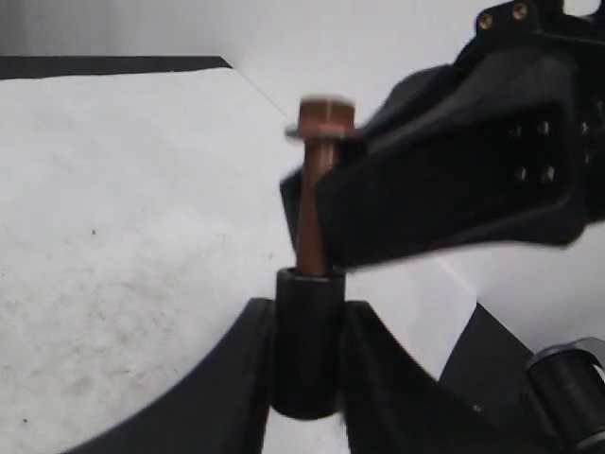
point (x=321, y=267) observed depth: 0.112 m.
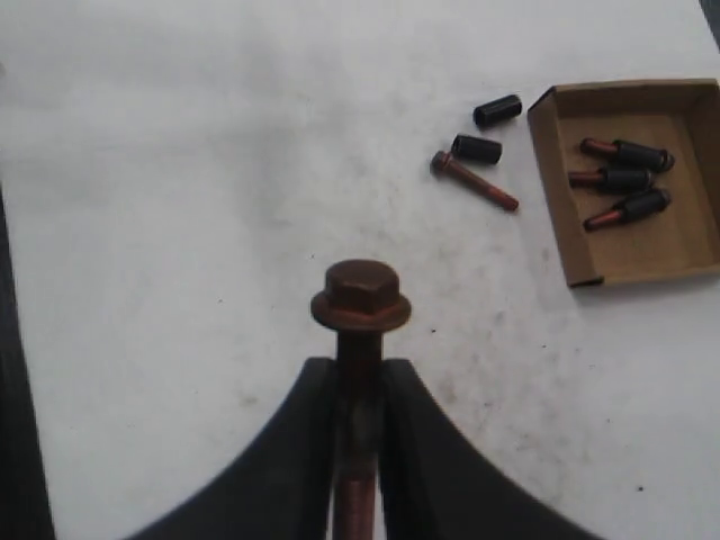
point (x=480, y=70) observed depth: 0.445 m.
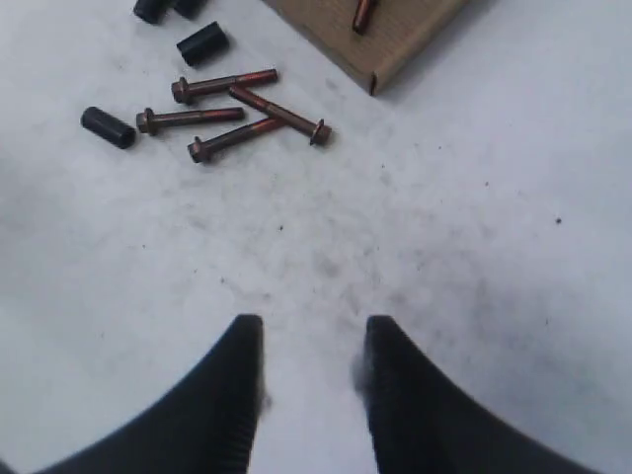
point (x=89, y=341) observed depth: 0.340 m.
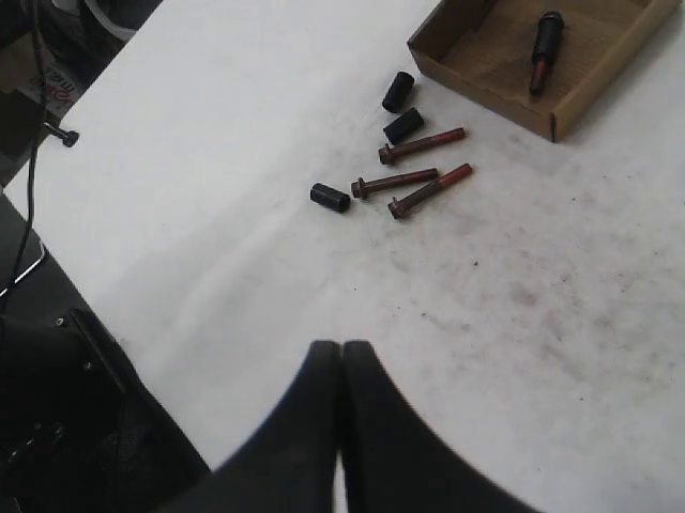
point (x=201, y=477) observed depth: 0.418 m.
